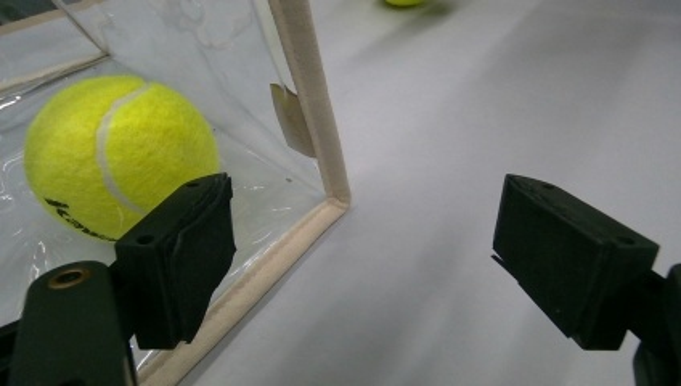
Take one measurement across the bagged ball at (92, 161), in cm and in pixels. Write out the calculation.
Real span ≈ 6.1 cm
Edges: (39, 198), (185, 99)
Span in the image = √((185 - 39)² + (198 - 99)²) = 176 px
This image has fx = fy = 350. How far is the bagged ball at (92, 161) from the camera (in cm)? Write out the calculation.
Depth = focal length × real span / span in the image = 350 × 6.1 / 176 = 12.1 cm
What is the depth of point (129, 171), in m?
0.118
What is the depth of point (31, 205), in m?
0.177
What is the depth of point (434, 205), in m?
0.164
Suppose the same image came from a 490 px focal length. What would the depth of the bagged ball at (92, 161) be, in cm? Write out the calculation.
Depth = focal length × real span / span in the image = 490 × 6.1 / 176 = 17.0 cm
